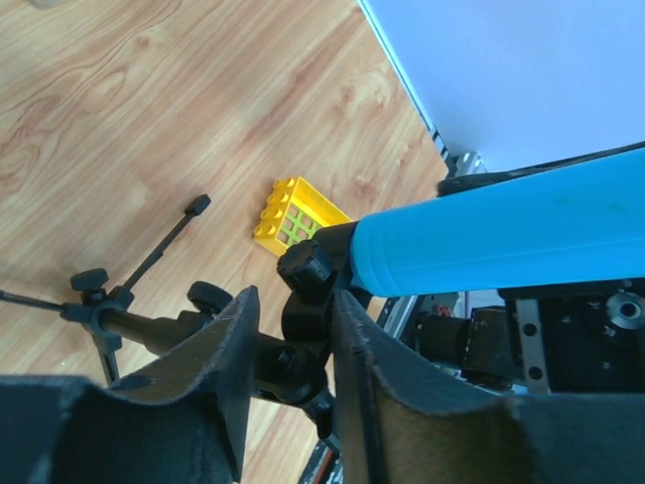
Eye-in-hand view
**In three-dimensional space, how far apart are pixel (168, 262) and pixel (57, 319)? Tell me briefly.**
The distance of pixel (168, 262) from pixel (57, 319) is about 3.4 in.

**Could you work out the distance between pixel (424, 77) and pixel (332, 183)? Tell me briefly.**
Going straight from pixel (424, 77) to pixel (332, 183) covers 11.0 in.

**Along the viewing direction, how far away is pixel (591, 362)? Tell me briefly.**
From the viewpoint of this photo, pixel (591, 362) is 8.1 in away.

**What's the camera depth reading for pixel (227, 179)? Tell me briefly.**
The distance between the lens and pixel (227, 179) is 14.7 in.

**Is it more than 40 in from the camera to pixel (424, 77)? Reply YES or NO.**
NO

**How far is it from pixel (610, 236) over to pixel (591, 362)? Tell me briefly.**
Measured point to point, pixel (610, 236) and pixel (591, 362) are 4.6 in apart.

